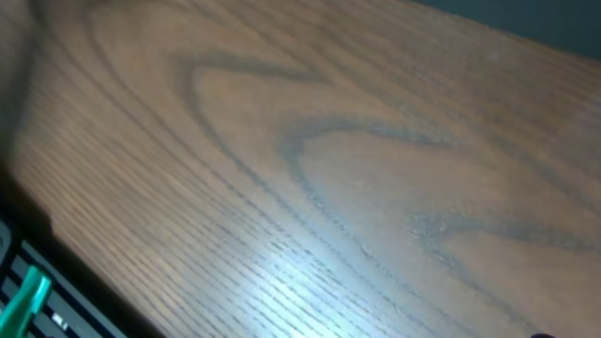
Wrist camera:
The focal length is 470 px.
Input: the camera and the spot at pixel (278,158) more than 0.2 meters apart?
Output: Yes.
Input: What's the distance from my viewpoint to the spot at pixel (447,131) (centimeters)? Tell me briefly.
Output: The spot at pixel (447,131) sits 25.7 centimeters from the camera.
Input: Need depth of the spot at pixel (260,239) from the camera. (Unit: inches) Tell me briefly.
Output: The spot at pixel (260,239) appears at a camera distance of 11.4 inches.
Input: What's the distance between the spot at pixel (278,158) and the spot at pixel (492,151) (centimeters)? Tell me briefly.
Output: Between the spot at pixel (278,158) and the spot at pixel (492,151), the distance is 12.2 centimeters.
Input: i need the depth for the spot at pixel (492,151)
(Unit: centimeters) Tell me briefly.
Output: In this image, the depth of the spot at pixel (492,151) is roughly 24.8 centimeters.
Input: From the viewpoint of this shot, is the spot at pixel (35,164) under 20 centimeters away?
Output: No.
